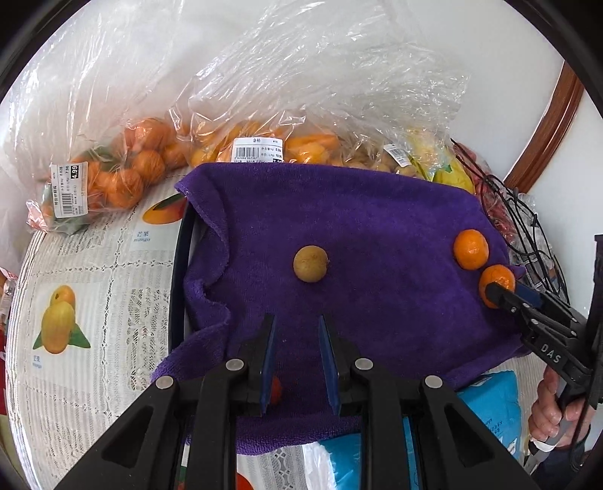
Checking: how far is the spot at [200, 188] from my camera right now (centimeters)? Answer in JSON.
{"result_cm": 16.8}
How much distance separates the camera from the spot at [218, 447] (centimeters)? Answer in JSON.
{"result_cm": 3.9}
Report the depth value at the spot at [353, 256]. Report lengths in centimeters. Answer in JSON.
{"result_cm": 19.4}
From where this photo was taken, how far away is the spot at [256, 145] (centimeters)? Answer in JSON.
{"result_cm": 19.9}
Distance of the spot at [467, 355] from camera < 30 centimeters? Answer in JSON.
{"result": true}
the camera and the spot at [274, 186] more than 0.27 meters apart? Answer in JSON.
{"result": false}
